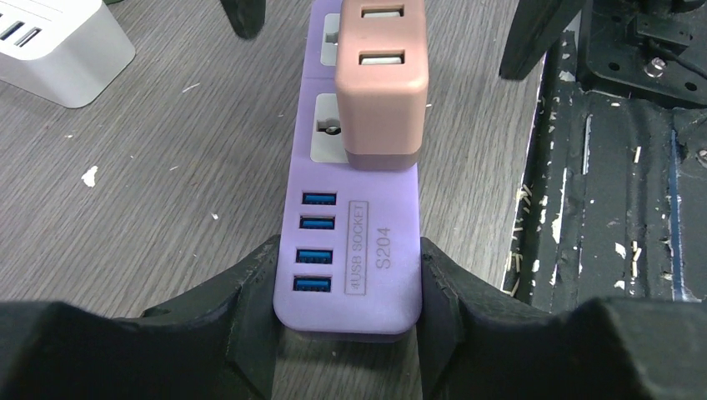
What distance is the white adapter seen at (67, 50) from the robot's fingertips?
About 15.3 cm.
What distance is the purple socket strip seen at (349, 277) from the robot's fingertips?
About 3.2 cm.
